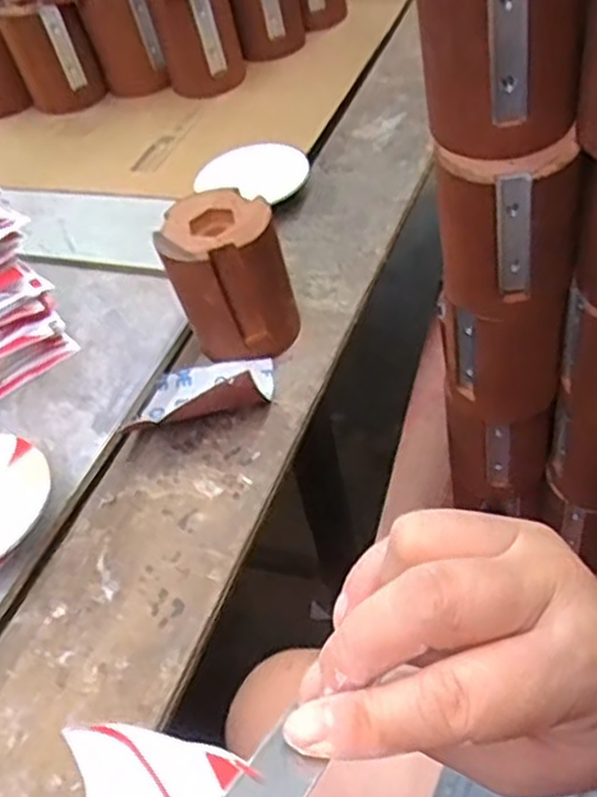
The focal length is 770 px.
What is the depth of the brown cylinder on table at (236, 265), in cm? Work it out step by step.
Edges: (204, 192), (250, 359)
True size ≈ 12.3 cm
Apparent size = √((250 - 204)² + (359 - 192)²) = 173 px
Distance = focal length · true size / apparent size = 770 · 12.3 / 173 = 54.7 cm
